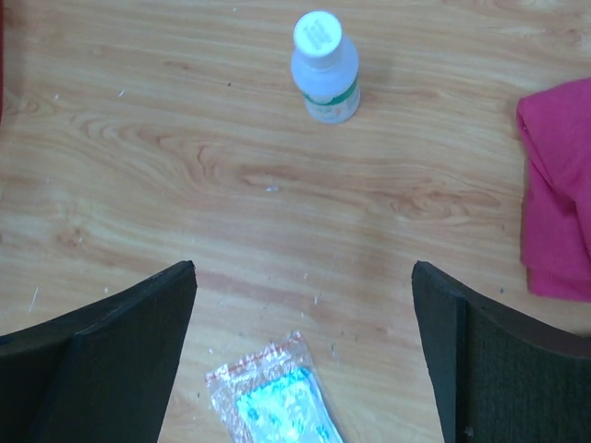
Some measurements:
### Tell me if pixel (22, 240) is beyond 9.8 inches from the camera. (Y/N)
Y

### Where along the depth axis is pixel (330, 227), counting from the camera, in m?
0.320 meters

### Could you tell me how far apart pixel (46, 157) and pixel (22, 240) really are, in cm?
7.8 centimeters

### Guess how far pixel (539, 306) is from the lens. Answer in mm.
287 millimeters

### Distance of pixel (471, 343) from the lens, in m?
0.090 meters

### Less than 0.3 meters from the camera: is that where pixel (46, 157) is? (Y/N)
N

